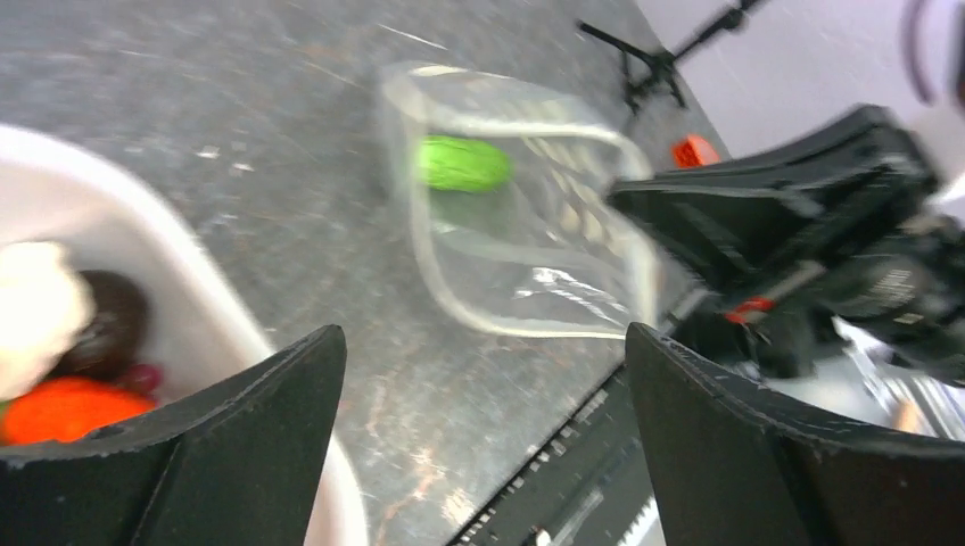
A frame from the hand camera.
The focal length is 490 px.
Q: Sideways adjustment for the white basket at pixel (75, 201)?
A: Something like 183 mm to the left.
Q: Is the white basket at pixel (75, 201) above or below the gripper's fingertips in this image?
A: The white basket at pixel (75, 201) appears above the gripper's fingertips in the image.
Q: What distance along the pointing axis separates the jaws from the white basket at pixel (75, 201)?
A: Roughly 84 mm.
